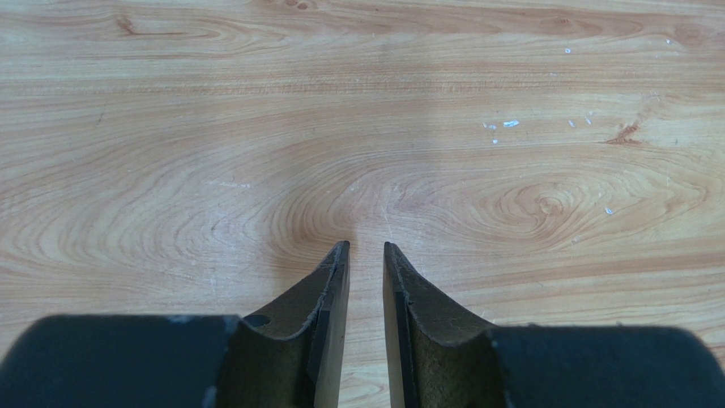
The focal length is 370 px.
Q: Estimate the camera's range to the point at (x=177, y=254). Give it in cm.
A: 16.3 cm.
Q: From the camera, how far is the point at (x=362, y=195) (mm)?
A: Around 180 mm.
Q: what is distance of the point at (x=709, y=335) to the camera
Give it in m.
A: Its depth is about 0.229 m.
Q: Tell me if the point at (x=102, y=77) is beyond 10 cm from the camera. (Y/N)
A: Y.
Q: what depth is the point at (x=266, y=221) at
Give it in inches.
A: Around 6.7 in.
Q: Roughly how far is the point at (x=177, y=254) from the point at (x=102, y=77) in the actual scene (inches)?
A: Looks like 3.2 in.
